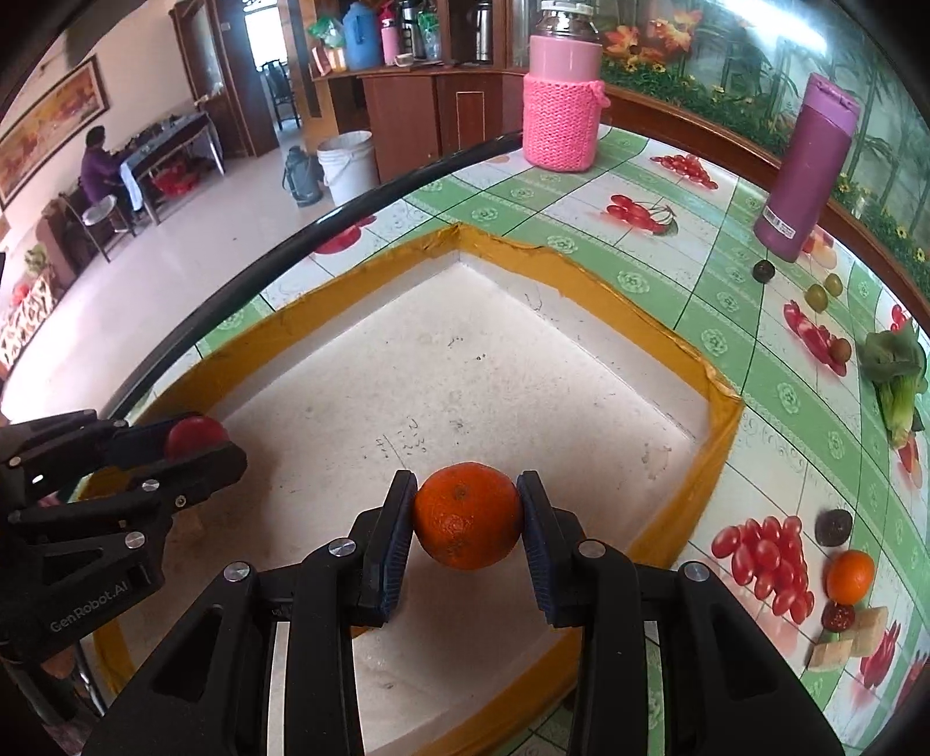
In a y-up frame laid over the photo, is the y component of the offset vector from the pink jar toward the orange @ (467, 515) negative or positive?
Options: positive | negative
negative
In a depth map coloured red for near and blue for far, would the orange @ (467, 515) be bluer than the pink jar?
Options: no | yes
no
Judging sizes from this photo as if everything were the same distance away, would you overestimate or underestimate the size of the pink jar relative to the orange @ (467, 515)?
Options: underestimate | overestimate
underestimate
